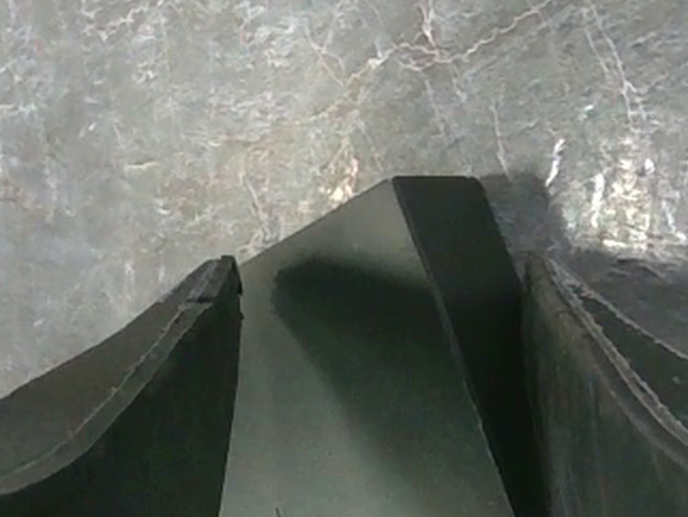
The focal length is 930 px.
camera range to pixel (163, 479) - 10.1 centimetres
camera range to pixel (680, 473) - 7.1 centimetres
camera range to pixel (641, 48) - 13.8 centimetres
